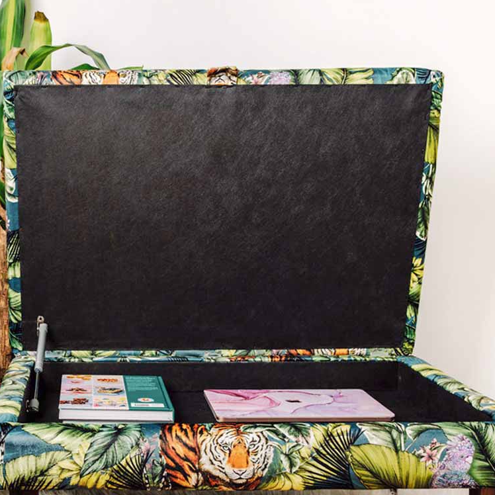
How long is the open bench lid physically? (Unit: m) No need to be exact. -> approximately 0.9 m
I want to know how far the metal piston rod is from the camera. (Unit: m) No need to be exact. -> approximately 2.1 m
